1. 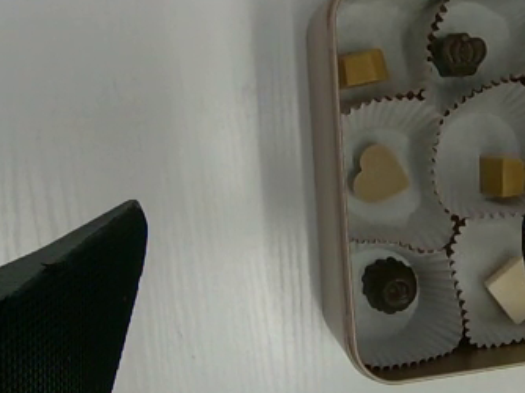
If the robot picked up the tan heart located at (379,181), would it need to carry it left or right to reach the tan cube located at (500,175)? right
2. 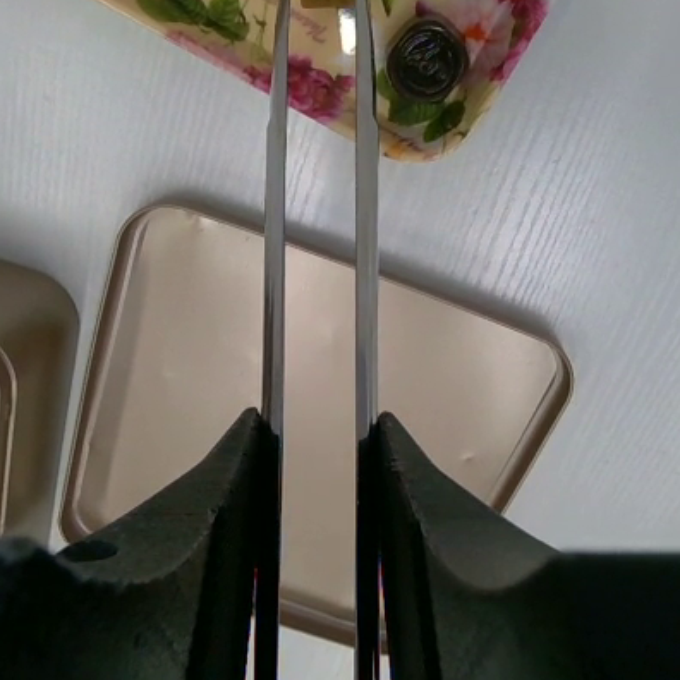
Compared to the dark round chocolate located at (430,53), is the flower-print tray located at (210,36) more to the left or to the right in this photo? left
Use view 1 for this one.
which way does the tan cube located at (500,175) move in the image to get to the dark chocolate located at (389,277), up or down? down
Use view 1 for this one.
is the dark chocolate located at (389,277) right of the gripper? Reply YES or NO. YES
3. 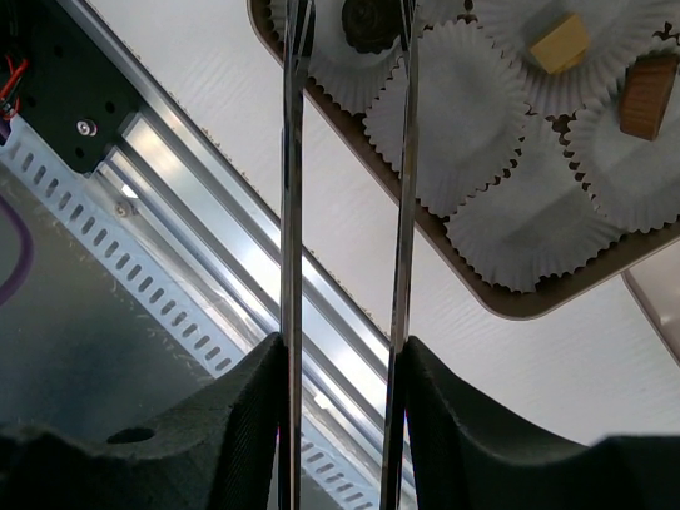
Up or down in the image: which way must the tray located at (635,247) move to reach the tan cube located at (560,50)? up
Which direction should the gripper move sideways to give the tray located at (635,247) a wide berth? left
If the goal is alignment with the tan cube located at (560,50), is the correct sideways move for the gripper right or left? right
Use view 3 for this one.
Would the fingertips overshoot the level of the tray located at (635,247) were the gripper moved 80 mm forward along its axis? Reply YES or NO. YES
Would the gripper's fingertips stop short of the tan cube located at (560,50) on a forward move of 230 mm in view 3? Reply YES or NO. NO
